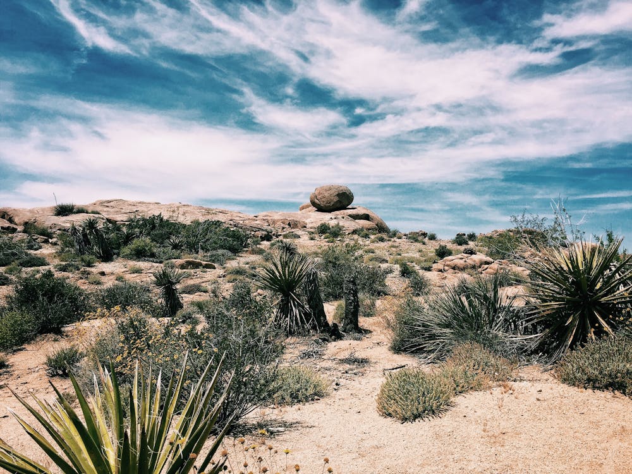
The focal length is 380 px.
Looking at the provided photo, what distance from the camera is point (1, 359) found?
9047mm

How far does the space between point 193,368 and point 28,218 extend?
35393 millimetres

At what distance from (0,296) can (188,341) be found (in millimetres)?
12461

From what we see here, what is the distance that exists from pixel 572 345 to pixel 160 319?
27.1 ft

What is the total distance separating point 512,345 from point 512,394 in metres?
2.06

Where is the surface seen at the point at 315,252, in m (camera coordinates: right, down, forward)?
(-0.02, 0.96, 23.61)

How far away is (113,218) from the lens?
121 feet

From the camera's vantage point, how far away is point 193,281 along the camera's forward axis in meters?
18.8

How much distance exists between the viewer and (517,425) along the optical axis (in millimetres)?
4770

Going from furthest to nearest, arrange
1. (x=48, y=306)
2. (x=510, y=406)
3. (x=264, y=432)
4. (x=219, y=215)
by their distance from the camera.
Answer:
(x=219, y=215)
(x=48, y=306)
(x=510, y=406)
(x=264, y=432)

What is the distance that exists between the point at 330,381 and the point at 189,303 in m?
8.69

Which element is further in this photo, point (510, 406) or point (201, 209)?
point (201, 209)

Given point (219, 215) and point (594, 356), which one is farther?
point (219, 215)

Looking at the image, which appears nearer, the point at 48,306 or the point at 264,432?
the point at 264,432

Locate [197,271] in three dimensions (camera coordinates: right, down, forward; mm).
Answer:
(-6440, 1872, 20719)

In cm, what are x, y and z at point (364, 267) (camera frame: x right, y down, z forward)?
(230, 141, 1789)

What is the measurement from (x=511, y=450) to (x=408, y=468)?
119cm

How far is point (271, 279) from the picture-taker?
36.5ft

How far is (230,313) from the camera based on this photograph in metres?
7.57

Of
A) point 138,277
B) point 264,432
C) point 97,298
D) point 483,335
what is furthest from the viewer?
point 138,277

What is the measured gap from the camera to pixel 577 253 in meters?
7.14

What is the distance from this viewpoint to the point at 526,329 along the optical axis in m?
7.93

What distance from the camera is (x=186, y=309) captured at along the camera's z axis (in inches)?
531
